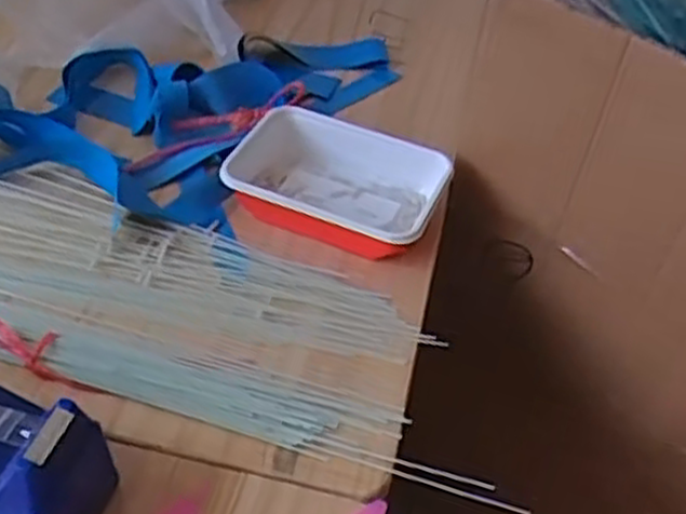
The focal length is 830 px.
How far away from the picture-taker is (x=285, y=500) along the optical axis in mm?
513

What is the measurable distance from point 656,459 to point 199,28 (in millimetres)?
576

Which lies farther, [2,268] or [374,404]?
[2,268]

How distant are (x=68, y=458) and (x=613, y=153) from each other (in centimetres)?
41.6

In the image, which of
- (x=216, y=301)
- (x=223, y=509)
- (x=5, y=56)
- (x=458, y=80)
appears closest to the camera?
(x=223, y=509)

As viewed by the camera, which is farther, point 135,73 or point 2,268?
point 135,73

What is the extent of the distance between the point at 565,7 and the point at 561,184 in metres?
0.136

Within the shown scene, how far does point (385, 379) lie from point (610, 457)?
0.293m

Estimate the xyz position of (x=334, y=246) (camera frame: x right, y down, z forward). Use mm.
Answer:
(-7, -8, 660)

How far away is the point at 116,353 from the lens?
56.5 cm

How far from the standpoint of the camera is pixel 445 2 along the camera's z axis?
1070 millimetres

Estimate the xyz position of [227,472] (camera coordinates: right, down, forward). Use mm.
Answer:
(-72, 135, 522)

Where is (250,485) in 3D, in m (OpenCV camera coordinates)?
(-0.058, 0.142, 0.517)

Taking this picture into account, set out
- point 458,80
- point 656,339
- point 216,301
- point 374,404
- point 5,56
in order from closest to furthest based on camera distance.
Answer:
point 374,404 < point 216,301 < point 656,339 < point 5,56 < point 458,80

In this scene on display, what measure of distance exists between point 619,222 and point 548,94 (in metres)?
0.116

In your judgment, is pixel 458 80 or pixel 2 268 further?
pixel 458 80

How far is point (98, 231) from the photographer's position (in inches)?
25.45

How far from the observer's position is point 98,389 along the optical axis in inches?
21.60

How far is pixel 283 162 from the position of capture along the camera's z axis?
723mm

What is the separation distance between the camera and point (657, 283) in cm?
64.4

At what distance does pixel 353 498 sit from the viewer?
51.4cm

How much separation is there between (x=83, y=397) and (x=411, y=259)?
0.262 m

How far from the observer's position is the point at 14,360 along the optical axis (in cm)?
55.7
